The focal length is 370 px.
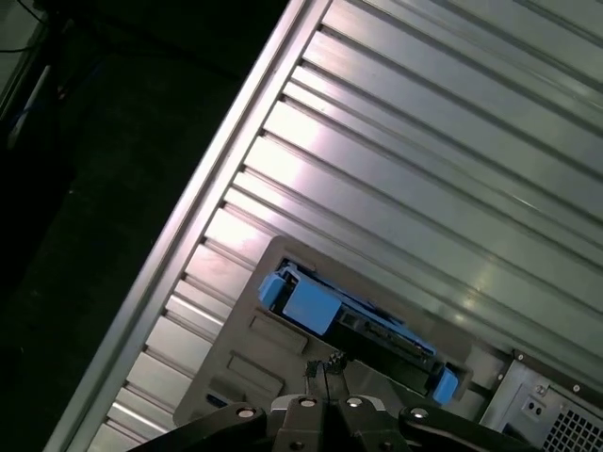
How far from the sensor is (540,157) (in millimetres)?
362

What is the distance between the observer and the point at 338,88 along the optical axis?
36.5 centimetres

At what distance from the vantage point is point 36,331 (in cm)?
116.9

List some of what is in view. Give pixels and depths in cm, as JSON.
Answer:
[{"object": "disk", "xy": [350, 320], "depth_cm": 20.7}]

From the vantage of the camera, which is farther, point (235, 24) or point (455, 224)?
point (235, 24)

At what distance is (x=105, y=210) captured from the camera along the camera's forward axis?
3.849 ft

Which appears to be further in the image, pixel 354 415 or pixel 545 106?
pixel 545 106

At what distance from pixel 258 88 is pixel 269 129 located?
43 millimetres

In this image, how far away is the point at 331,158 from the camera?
363 millimetres

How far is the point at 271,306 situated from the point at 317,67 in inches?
10.25

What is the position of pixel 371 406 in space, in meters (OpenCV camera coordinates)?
(0.021, 0.053, 0.111)

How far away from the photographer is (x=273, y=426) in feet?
0.354

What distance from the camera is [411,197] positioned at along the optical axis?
362 mm

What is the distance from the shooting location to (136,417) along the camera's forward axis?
35.7cm

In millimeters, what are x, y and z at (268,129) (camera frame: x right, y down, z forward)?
(-33, -99, 365)

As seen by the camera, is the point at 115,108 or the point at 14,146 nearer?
the point at 14,146

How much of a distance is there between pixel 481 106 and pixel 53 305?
1309 mm

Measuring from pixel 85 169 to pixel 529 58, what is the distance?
122.6 cm
